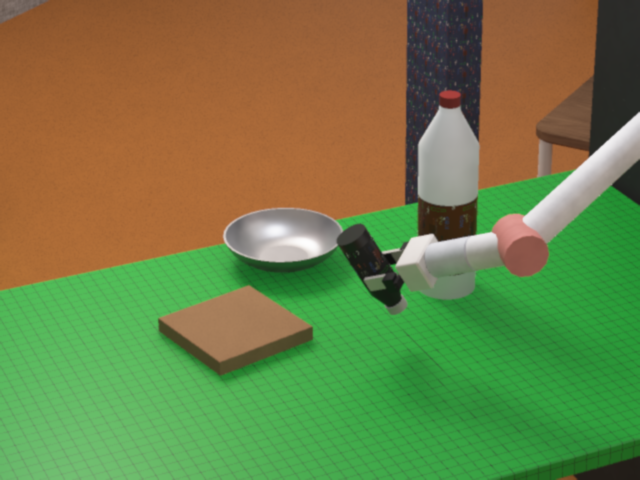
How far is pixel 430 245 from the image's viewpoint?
2415 mm

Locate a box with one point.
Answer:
(235, 329)

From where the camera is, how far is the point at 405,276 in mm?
2421

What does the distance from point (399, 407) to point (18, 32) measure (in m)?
3.44

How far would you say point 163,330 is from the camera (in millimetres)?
2561

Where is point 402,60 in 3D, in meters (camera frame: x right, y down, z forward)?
(0.246, -0.535, 5.293)

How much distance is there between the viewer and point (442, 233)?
260.1 centimetres

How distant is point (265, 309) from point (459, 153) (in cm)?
36.0

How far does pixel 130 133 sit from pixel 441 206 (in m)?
2.36

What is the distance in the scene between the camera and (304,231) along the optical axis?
2.82 metres

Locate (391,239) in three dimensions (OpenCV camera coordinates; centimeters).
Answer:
(11.4, -0.1, 282.8)

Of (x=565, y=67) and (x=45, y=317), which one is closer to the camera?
(x=45, y=317)

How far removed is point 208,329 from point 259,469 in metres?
0.33

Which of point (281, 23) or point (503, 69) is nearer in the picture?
point (503, 69)

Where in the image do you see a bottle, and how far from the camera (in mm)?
(448, 187), 2566 mm

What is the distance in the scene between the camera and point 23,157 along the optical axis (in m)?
4.70

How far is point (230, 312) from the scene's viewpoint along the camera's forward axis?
8.451 feet

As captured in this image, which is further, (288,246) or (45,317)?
(288,246)

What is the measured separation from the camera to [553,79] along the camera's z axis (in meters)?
5.14
